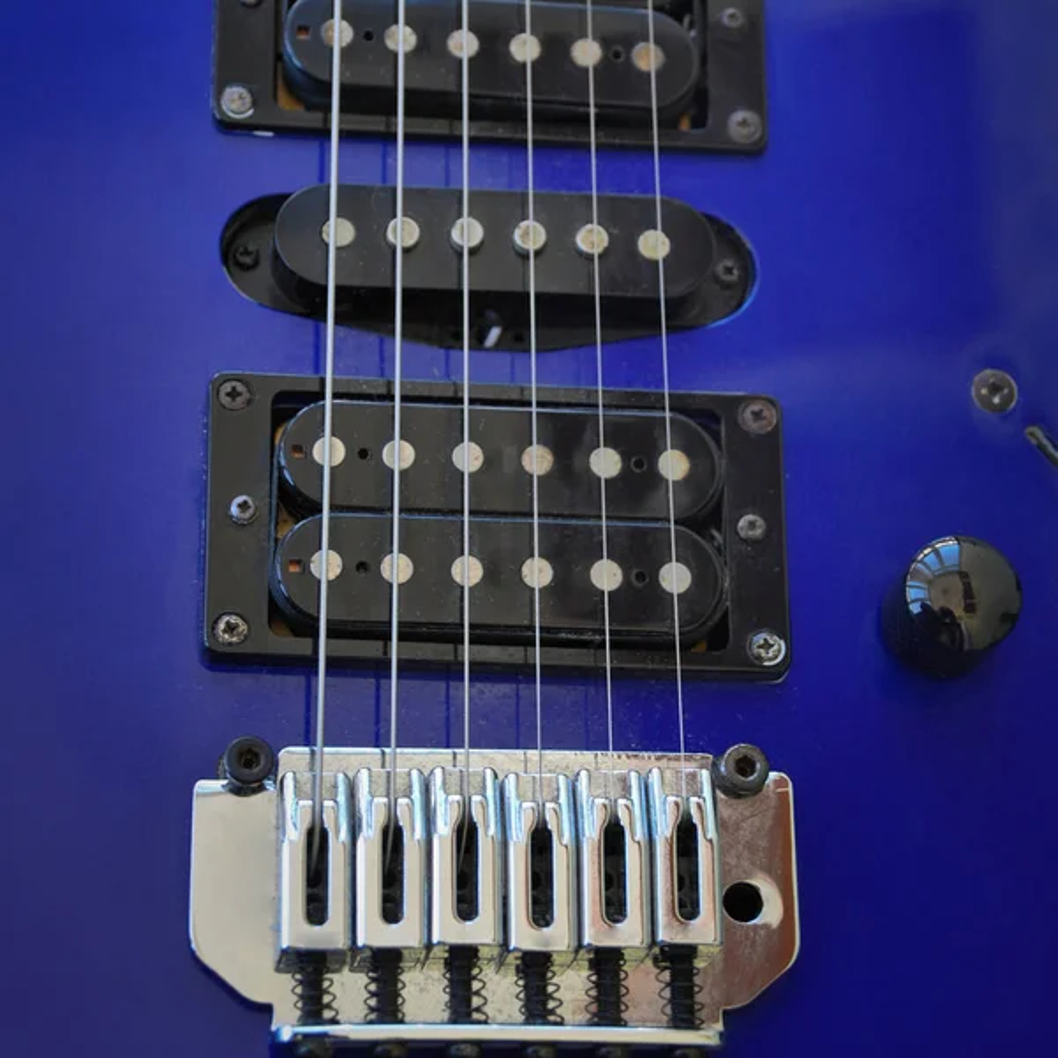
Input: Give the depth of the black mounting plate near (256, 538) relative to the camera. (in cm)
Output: 44.1 cm.
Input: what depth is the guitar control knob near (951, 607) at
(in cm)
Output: 43.7 cm.
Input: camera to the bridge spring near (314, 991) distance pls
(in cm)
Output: 41.5 cm.
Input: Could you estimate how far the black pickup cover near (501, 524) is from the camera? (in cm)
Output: 44.3 cm.
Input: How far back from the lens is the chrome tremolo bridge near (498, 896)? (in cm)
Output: 41.7 cm.
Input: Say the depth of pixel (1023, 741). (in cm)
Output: 44.9 cm.
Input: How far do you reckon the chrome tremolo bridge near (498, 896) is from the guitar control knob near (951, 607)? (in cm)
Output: 8.2 cm.
